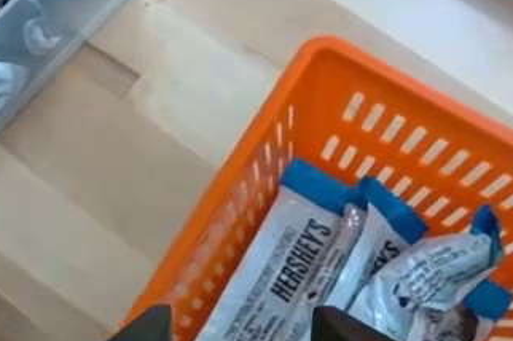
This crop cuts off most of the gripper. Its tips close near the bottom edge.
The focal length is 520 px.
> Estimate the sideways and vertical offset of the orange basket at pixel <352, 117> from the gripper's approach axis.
3.6 centimeters to the right; 3.6 centimeters up
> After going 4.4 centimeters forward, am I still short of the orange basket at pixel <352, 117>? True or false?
true
